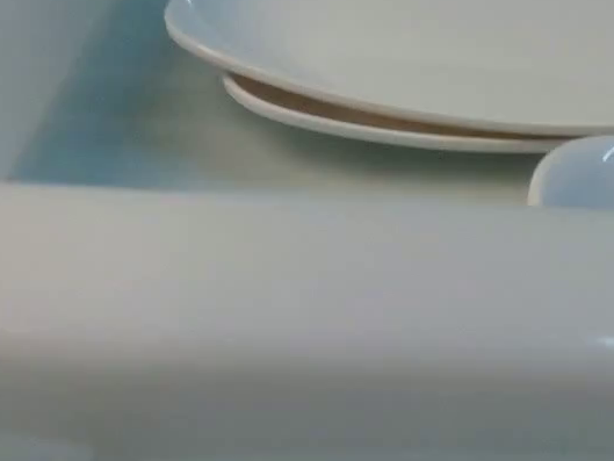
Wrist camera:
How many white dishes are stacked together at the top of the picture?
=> Two dishes are stacked there.
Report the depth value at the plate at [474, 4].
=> ~45.3 cm.
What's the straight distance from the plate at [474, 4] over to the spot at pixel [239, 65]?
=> ~13.3 cm.
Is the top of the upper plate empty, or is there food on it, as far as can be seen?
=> Empty, as far as visible
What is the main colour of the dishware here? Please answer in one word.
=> White
